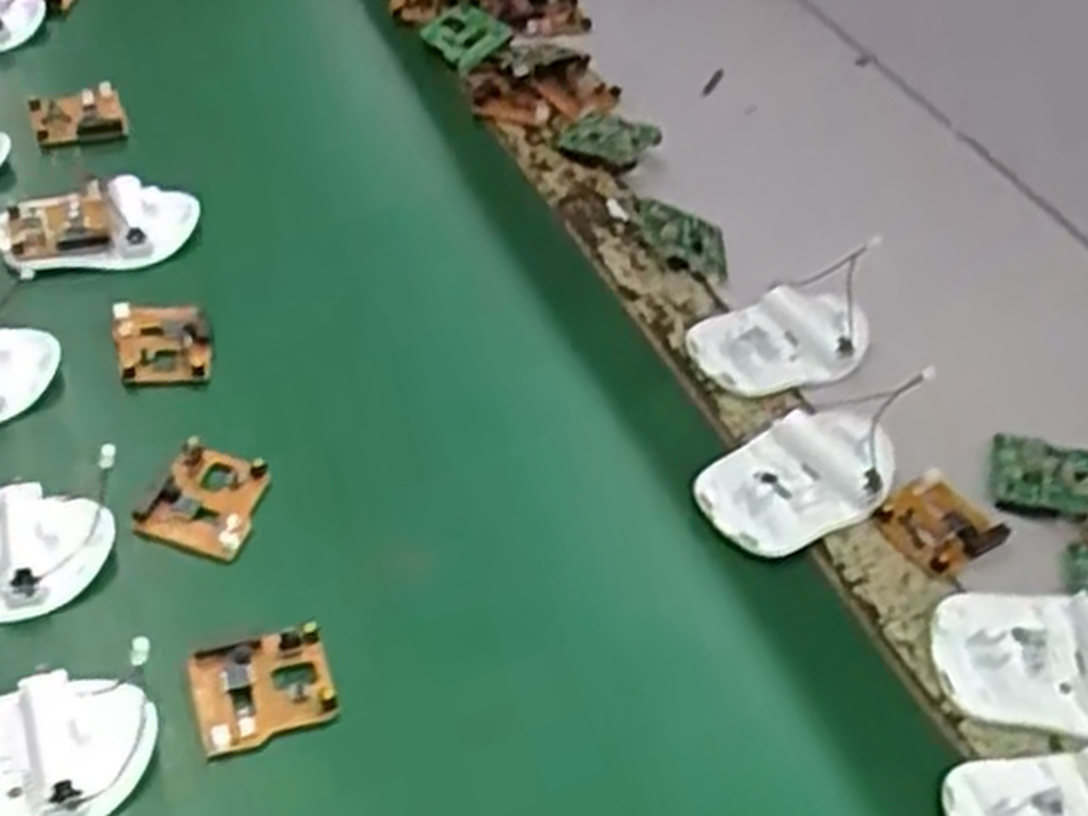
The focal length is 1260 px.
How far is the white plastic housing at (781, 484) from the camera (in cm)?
54.8
